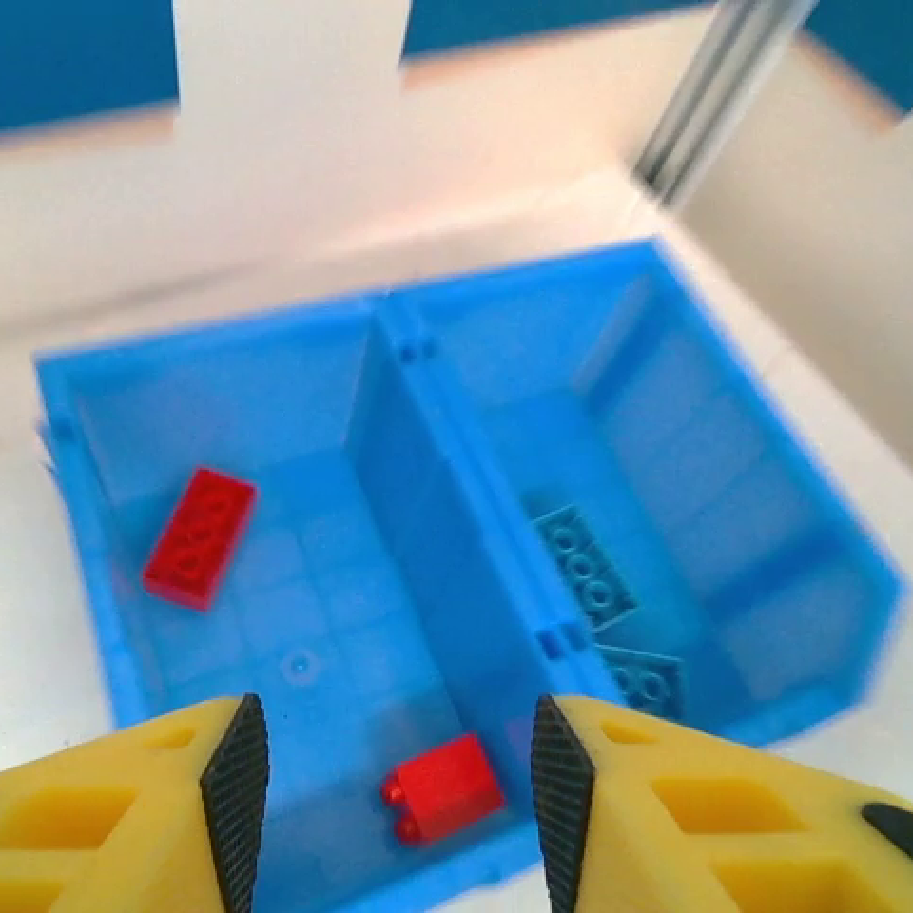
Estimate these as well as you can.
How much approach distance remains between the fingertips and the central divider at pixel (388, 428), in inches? 9.8 inches
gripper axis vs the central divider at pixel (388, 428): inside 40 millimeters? nope
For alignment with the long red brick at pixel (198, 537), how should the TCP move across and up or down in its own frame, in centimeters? left by 9.4 centimeters, then down by 11.9 centimeters
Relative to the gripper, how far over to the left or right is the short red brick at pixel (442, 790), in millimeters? right by 20 millimeters
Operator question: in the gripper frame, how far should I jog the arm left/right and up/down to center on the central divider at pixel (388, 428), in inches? left by 0.1 inches, then down by 2.7 inches
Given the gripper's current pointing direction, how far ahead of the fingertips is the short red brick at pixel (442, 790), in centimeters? 14.8 centimeters
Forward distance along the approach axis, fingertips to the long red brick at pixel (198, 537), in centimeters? 23.7 centimeters
